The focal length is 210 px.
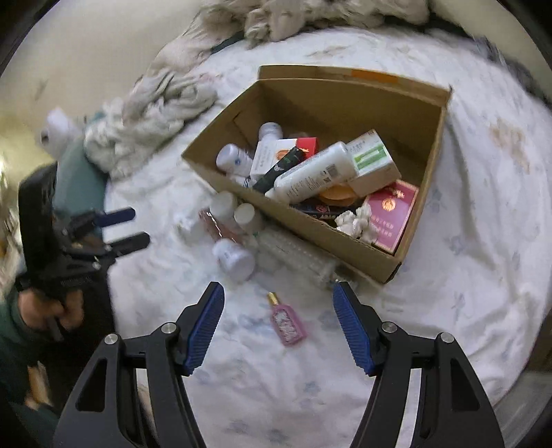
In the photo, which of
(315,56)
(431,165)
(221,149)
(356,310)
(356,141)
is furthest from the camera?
(315,56)

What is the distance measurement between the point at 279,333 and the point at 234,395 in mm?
97

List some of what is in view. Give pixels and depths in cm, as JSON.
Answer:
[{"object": "bed", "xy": [448, 293], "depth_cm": 15.2}]

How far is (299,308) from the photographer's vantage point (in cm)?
21.5

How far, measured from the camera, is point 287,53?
0.561 m

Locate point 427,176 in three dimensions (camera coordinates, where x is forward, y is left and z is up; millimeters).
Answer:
(128, -114, 40)

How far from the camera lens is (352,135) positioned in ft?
0.919

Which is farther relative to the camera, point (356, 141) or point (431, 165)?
point (356, 141)

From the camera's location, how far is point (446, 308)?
143 mm

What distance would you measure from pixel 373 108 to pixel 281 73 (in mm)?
202

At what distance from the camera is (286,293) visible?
228mm

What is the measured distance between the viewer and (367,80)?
31.2cm

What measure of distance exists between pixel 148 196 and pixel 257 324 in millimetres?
367

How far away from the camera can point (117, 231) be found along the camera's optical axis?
393 mm

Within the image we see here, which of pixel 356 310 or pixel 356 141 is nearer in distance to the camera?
pixel 356 310

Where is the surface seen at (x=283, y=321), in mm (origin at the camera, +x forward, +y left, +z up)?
(205, -6, -95)

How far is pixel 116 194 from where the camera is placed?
1.590ft
